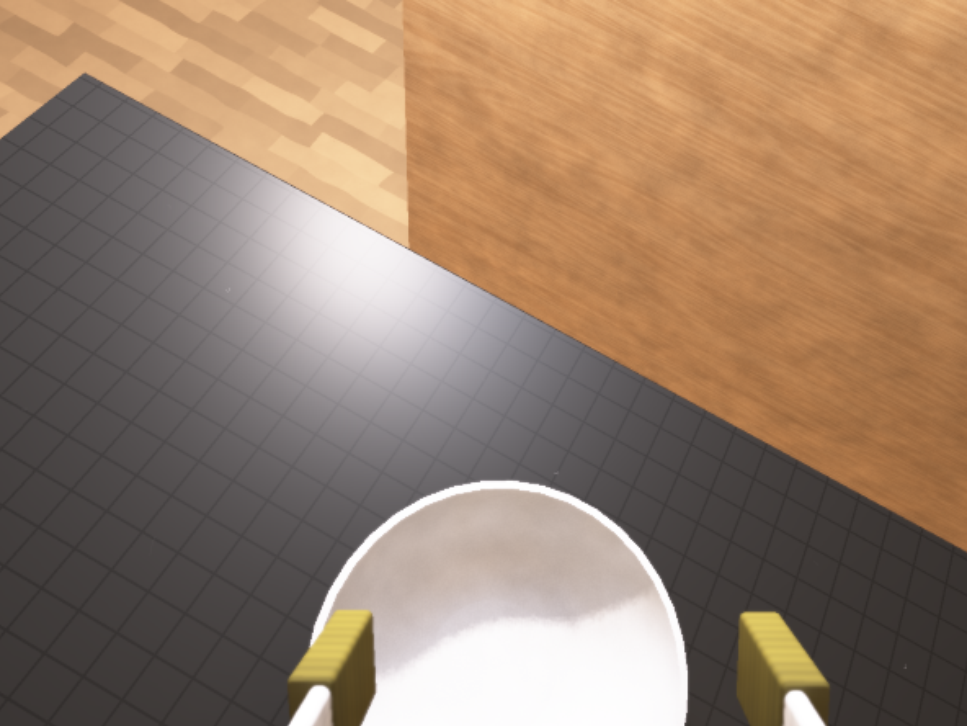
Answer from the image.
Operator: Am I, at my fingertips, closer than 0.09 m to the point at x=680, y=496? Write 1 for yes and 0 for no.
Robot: 0
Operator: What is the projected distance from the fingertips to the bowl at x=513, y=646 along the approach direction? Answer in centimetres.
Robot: Around 13.3 cm
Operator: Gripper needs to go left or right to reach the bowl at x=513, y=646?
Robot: Left
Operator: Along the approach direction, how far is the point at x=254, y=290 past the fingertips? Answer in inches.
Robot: Around 7.9 in
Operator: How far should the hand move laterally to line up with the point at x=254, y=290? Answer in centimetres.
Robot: 15.4 cm left
